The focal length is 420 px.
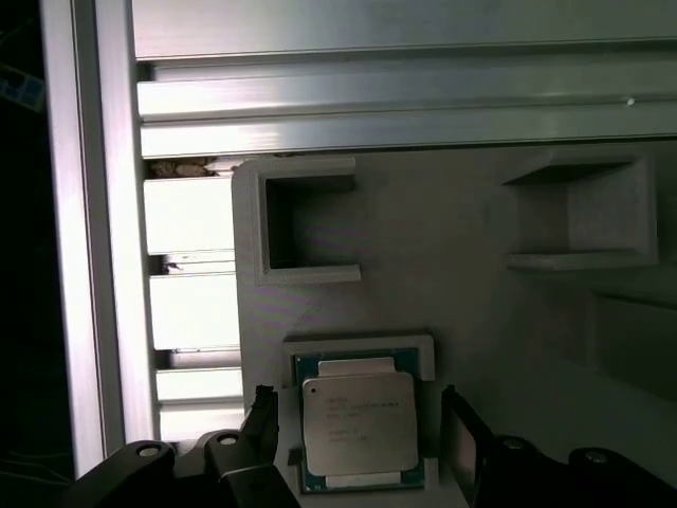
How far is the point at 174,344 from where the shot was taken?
0.17 metres

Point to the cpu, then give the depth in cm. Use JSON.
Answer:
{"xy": [360, 422], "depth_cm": 15.5}

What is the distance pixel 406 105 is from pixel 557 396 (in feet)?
0.44

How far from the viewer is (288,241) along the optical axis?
15.7cm

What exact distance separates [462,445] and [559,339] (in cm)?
7.5

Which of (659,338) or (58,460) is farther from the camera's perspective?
(58,460)

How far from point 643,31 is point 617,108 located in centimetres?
3.2

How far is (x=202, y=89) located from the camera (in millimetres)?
171

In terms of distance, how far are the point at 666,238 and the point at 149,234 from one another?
0.696 ft

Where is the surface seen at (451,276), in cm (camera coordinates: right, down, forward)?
(4.6, 0.6, 16.8)

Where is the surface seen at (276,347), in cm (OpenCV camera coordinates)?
(-2.4, 3.4, 16.8)

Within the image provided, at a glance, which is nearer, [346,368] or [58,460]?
[346,368]

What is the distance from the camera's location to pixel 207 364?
0.582 feet

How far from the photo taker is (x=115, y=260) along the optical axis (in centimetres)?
17.4

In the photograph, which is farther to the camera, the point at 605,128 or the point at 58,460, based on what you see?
the point at 58,460

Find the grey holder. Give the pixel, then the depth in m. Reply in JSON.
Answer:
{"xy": [465, 316], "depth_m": 0.169}

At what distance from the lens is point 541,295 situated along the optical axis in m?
0.17

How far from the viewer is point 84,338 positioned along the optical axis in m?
0.17

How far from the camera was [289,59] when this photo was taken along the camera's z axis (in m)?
0.17
